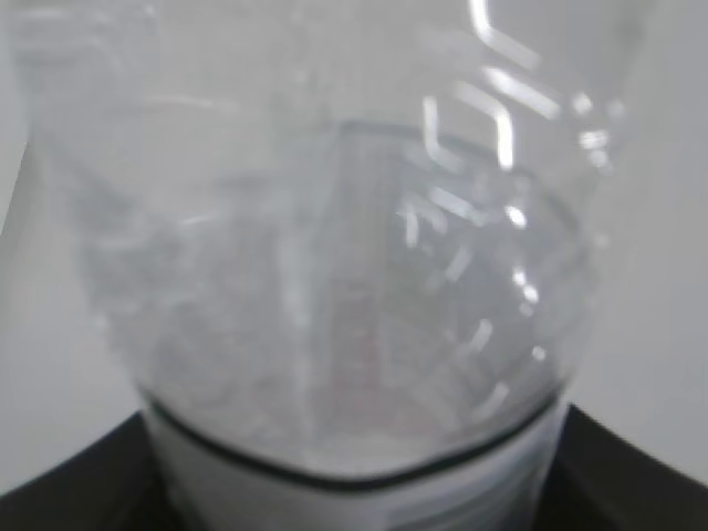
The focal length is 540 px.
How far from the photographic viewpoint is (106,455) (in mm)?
75

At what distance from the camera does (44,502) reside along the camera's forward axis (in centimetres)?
6.3

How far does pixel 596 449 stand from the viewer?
7.6cm

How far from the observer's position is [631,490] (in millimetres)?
66

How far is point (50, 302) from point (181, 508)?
35.3 centimetres

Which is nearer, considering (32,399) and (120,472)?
(120,472)

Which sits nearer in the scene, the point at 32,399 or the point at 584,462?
the point at 584,462

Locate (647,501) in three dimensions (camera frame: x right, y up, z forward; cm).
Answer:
(3.4, -3.0, 6.3)

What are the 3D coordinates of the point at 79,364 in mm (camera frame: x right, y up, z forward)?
(-189, -81, 373)

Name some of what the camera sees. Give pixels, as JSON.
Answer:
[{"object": "nongfu spring water bottle", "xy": [333, 277]}]

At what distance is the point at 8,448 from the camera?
0.355 meters

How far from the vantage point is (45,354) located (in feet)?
1.230

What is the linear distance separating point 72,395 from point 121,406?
35 mm

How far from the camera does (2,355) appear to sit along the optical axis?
374mm

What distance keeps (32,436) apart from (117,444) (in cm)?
34.5

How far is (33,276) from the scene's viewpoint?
37.4 centimetres

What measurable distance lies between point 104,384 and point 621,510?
0.371 meters
